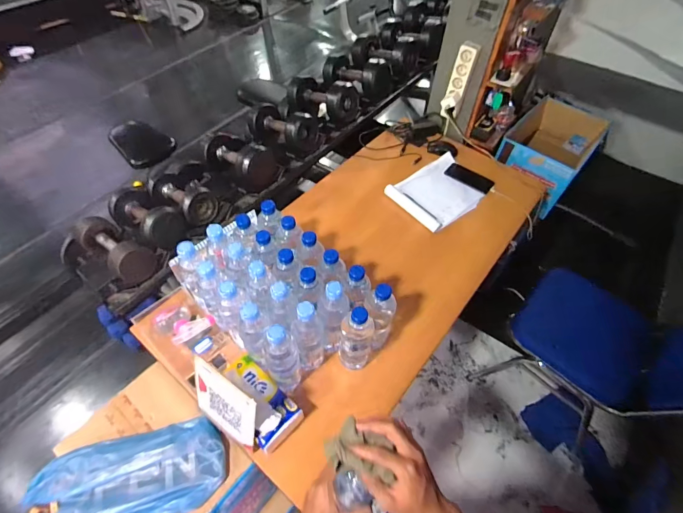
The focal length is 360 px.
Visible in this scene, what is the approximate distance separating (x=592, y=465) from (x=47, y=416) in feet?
7.802

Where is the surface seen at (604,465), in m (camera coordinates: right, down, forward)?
(1.078, 0.856, 1.485)

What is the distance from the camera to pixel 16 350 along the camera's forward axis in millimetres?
1836

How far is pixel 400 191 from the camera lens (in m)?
1.241

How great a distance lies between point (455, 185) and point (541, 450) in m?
1.185

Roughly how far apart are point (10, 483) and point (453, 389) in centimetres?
193.3

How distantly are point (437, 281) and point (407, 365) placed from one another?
261 millimetres

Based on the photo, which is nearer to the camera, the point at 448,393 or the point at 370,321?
the point at 370,321

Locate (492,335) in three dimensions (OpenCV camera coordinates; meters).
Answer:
(0.763, 0.400, 1.832)

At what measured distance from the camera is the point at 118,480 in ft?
2.463

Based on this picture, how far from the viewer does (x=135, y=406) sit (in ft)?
2.812

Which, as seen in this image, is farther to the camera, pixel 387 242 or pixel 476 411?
pixel 476 411

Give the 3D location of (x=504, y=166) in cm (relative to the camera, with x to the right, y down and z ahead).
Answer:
(64.8, -35.7, 144.0)

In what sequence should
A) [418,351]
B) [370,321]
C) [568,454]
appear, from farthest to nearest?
[568,454]
[418,351]
[370,321]

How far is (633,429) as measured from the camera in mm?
1437

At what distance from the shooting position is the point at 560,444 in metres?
1.545

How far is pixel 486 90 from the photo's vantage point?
52.26 inches

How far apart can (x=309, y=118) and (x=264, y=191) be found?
0.293 metres

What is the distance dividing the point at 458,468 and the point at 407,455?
1255 millimetres

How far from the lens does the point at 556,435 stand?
1.563 m

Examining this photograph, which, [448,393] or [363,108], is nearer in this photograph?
[363,108]

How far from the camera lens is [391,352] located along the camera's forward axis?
887 millimetres

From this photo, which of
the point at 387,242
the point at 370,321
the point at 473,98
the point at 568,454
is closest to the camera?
the point at 370,321
